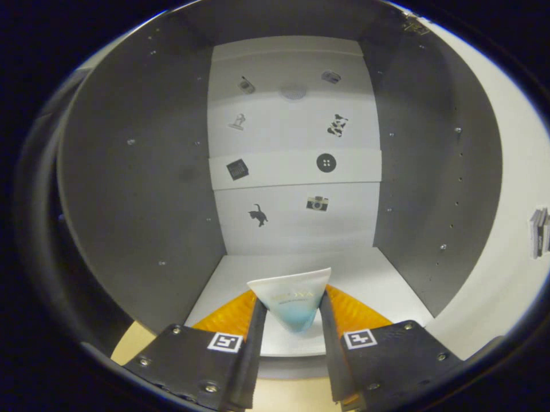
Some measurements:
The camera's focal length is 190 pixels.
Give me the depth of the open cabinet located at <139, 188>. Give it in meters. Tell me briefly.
Maybe 0.178 m.
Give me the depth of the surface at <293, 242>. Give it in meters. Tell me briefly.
Maybe 0.385 m.
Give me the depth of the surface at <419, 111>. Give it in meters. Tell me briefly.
Maybe 0.170 m.
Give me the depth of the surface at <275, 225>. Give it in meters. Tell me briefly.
Maybe 0.380 m.
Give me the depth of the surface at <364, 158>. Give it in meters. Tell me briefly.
Maybe 0.331 m.
